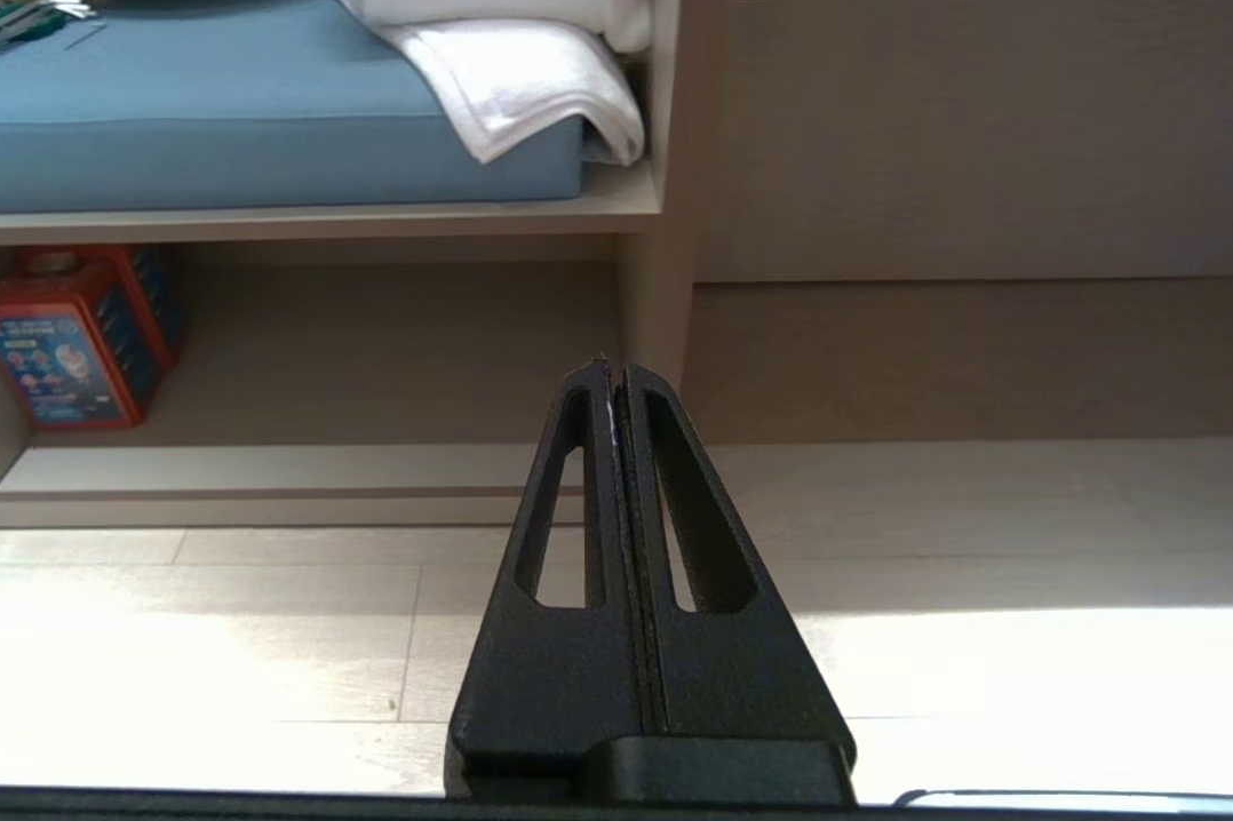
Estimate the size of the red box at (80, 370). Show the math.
True span ≈ 20.7 cm
Endpoints: (32, 272), (109, 427)
Span in pixels = √((109 − 32)² + (427 − 272)²) = 173 px
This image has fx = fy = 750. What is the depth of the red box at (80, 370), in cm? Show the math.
Depth = focal length × true span / span in pixels = 750 × 20.7 / 173 = 89.7 cm
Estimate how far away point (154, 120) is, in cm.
63.5
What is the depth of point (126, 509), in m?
0.926
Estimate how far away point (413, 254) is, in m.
1.219
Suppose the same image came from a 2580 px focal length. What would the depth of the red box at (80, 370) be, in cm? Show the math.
Depth = focal length × true span / span in pixels = 2580 × 20.7 / 173 = 308.7 cm
